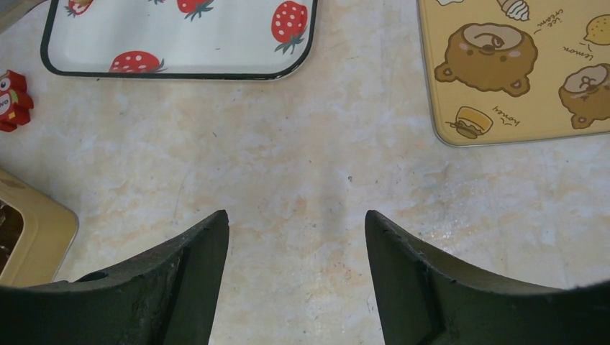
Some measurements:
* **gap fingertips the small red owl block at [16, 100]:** 45 centimetres
